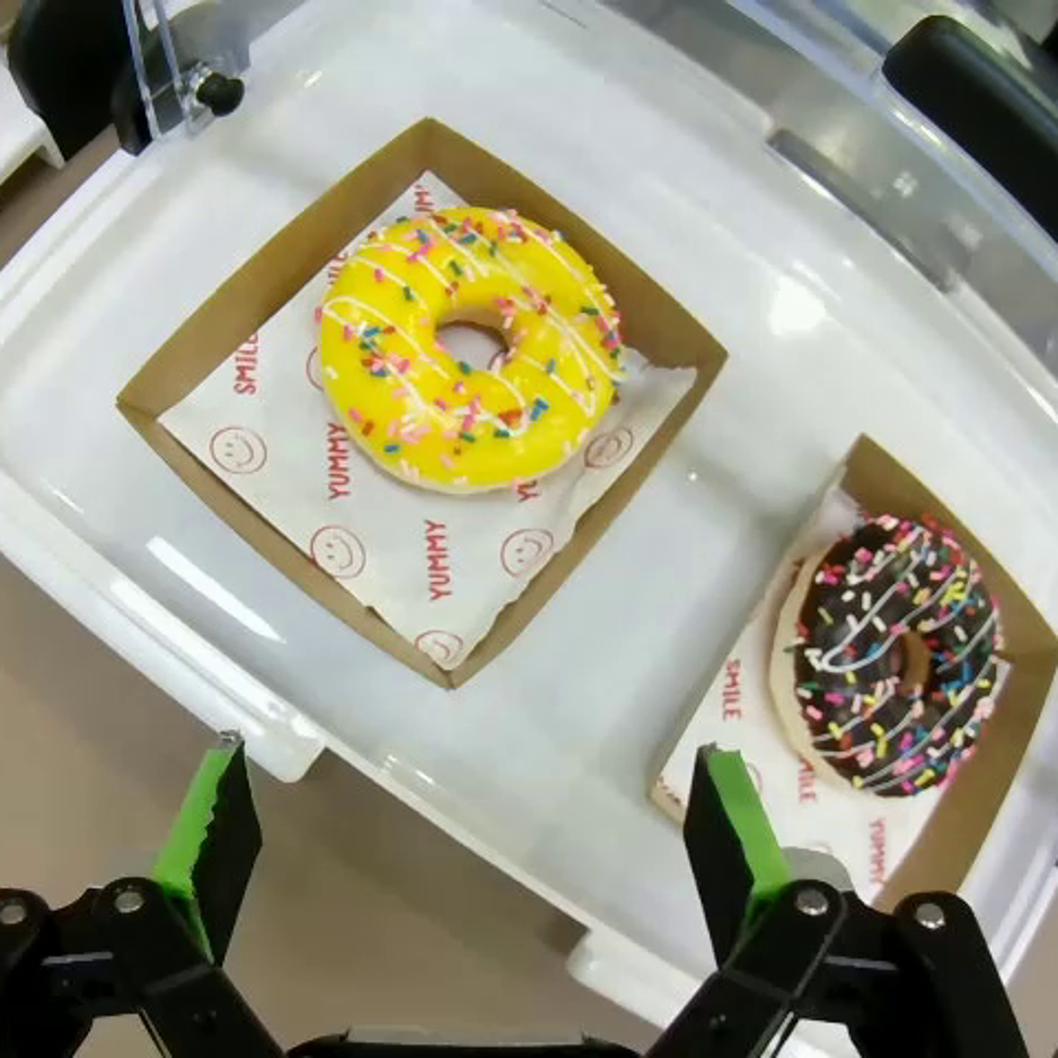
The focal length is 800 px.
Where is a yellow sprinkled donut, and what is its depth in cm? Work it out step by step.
Position in the image: (444, 424)
Opposite edges: (321, 373), (617, 324)
Size in the image = sqrt((617 - 321)**2 + (373 - 324)**2) = 300 px
True size ~ 9.1 cm
Distance = focal length * true size / size in the image = 800 * 9.1 / 300 = 24.3 cm
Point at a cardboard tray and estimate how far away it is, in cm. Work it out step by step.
Position in the image: (660, 329)
Opposite edges: (263, 248), (598, 538)
Size in the image = sqrt((598 - 263)**2 + (538 - 248)**2) = 443 px
True size ~ 13.6 cm
Distance = focal length * true size / size in the image = 800 * 13.6 / 443 = 24.6 cm
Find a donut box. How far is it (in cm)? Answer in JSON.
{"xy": [900, 847], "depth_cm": 24.8}
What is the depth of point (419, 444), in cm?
22.4
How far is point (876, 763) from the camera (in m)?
0.218
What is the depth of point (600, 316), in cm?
23.2
